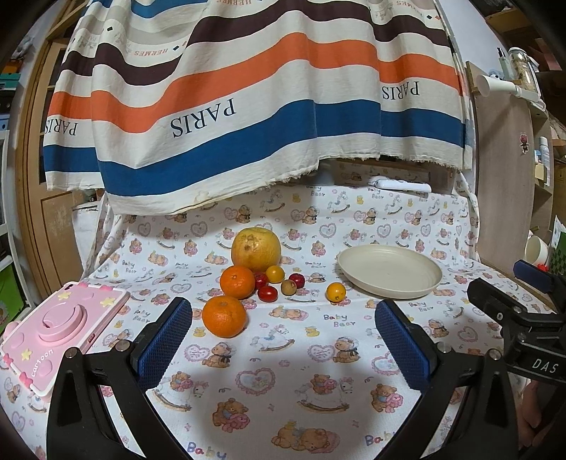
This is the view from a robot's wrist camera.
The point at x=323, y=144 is 225 mm above the table.
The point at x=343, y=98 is 318 mm above the table.
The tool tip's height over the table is 103 mm.
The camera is 176 mm above the table.
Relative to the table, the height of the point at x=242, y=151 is 208 mm.
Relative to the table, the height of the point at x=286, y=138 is 224 mm.
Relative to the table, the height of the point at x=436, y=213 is 96 mm.
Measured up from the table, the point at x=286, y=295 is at 0 mm.
